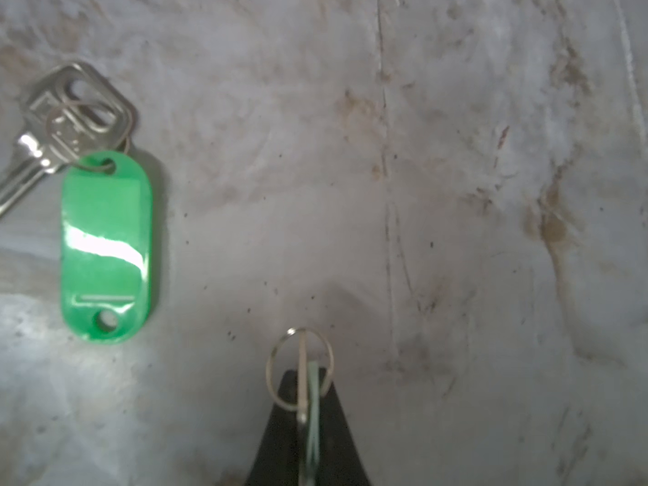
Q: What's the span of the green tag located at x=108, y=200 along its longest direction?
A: approximately 4.9 cm
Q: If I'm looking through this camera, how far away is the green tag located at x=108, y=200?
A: approximately 8.2 cm
